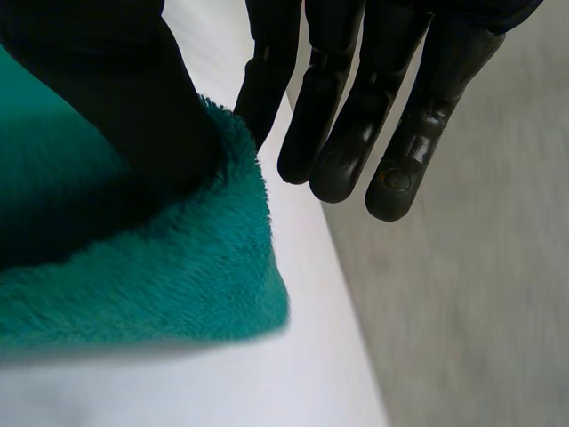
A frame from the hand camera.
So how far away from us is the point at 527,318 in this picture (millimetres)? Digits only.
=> 502
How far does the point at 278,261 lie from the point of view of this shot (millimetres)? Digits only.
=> 422
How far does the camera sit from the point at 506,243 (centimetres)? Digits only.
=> 52.3
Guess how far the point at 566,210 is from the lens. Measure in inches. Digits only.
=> 19.4
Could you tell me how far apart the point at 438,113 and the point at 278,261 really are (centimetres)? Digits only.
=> 32.4
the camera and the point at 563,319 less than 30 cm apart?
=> no
